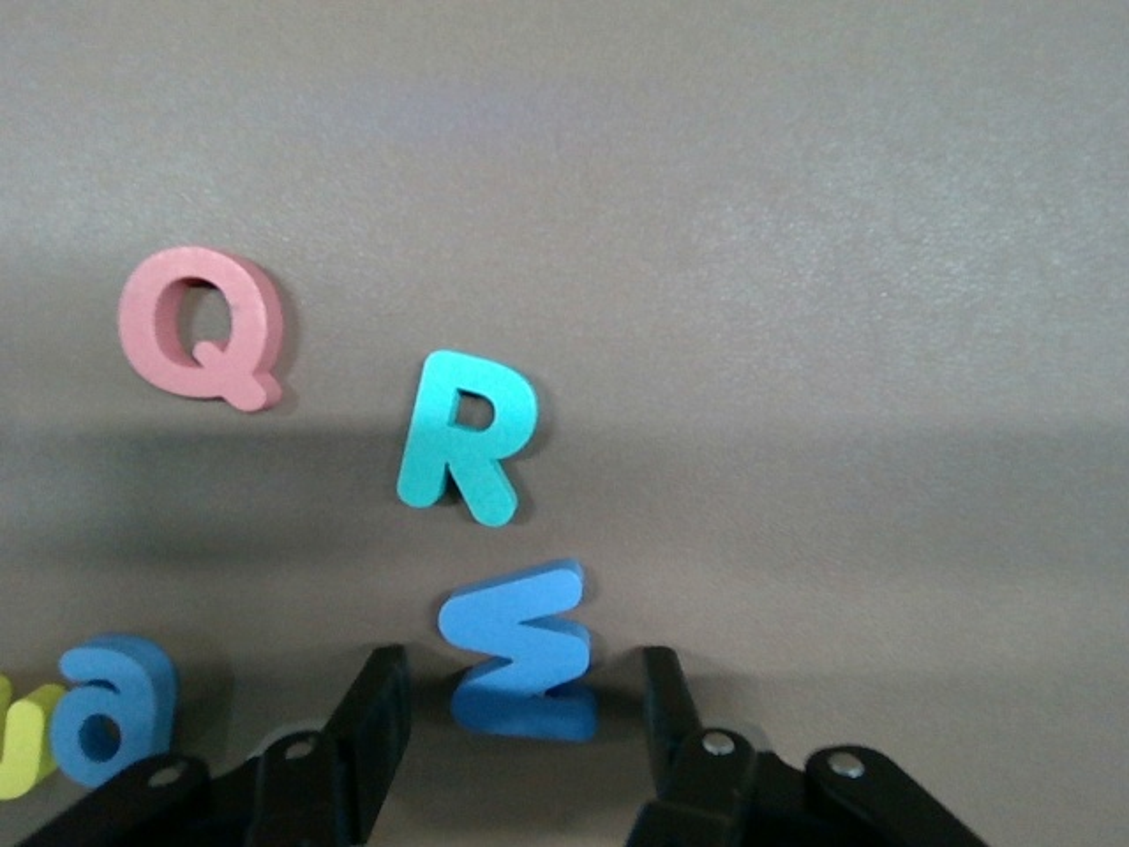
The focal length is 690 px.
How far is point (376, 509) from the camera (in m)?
0.153
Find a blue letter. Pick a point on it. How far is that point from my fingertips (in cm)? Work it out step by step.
Where the fingertips would meet: at (523, 674), depth ~ 16.4 cm
Blue letter: at (441, 445), depth ~ 14.2 cm
Ahead = object depth - fingertip depth = 14.2 - 16.4 = -2.2 cm
Right of the fingertips ~ -1.6 cm
Down from the fingertips ~ -5.6 cm
Total distance = sqrt(ahead**2 + right**2 + down**2) = sqrt((-2.2)**2 + (-1.6)**2 + (-5.6)**2) = 6.2 cm
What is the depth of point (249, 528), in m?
0.155
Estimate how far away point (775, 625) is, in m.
0.149
